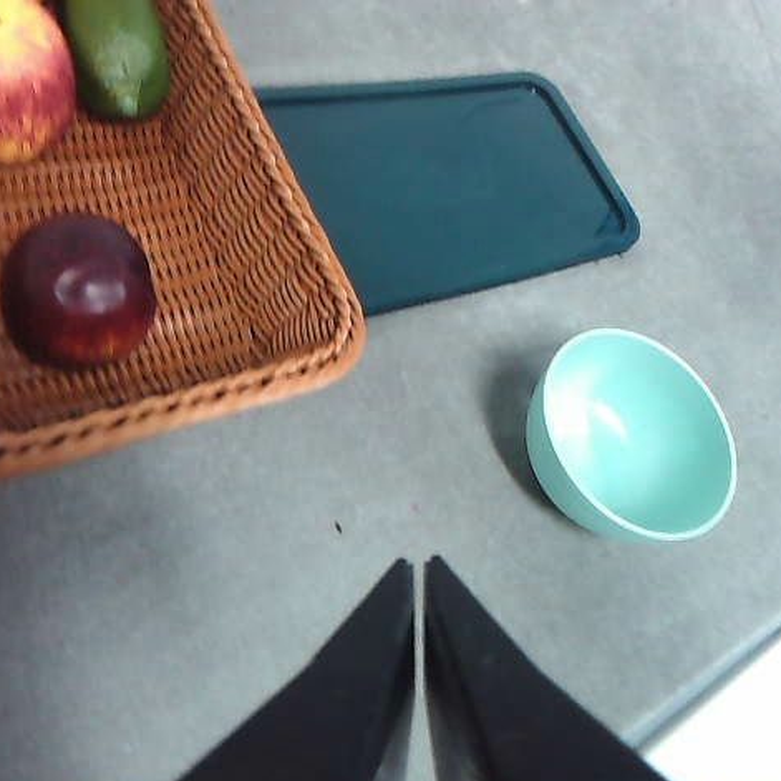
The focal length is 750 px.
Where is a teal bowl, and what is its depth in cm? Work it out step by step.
Location: (634, 436)
Edge pixels: (526, 435), (732, 435)
Size in pixels = 732 - 526 = 206 px
Physical size ≈ 12.1 cm
Distance from the camera = focal length · physical size / size in pixels = 750 · 12.1 / 206 = 44.1 cm
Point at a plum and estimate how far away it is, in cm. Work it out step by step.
Location: (80, 287)
Edge pixels: (57, 216), (95, 368)
Size in pixels = √((95 - 57)² + (368 - 216)²) = 157 px
Physical size ≈ 6.4 cm
Distance from the camera = focal length · physical size / size in pixels = 750 · 6.4 / 157 = 30.6 cm
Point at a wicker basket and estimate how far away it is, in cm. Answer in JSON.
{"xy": [249, 264], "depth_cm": 38.7}
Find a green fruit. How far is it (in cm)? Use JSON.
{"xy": [118, 52], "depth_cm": 37.4}
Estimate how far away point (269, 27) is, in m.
0.509
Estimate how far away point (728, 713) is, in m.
0.408
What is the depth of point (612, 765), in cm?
6.9
